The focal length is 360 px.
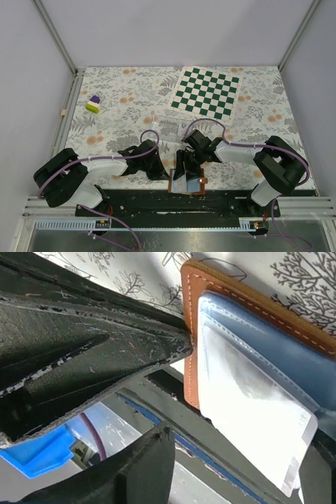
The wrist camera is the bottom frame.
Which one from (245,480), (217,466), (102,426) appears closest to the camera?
(245,480)

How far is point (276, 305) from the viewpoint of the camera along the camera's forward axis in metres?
0.112

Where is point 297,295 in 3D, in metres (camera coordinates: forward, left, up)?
(0.102, -0.038, 0.024)

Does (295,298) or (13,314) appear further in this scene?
(13,314)

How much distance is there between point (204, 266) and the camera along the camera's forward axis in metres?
0.124

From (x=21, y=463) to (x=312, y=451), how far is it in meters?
0.717

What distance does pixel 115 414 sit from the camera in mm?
377

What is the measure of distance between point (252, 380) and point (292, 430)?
0.071 ft

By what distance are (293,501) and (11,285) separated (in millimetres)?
186

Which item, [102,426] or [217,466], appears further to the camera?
[102,426]

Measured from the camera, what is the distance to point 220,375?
13.5 centimetres

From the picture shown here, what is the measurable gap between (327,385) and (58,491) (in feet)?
0.257

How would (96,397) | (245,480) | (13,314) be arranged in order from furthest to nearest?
(245,480) → (96,397) → (13,314)

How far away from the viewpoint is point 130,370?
0.510 feet

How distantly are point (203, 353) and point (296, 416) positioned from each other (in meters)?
0.046

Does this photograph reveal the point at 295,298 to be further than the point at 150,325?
No

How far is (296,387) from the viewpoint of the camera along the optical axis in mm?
112

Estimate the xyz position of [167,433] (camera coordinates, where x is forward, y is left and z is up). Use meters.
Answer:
(0.138, 0.000, -0.021)

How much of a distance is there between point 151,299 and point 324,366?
0.089m

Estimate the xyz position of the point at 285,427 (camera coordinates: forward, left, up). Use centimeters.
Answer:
(11.8, -4.0, -1.7)

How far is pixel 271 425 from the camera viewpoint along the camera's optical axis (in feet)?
0.405

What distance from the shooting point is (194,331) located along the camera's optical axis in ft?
0.490

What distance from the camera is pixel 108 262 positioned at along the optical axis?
0.570 ft
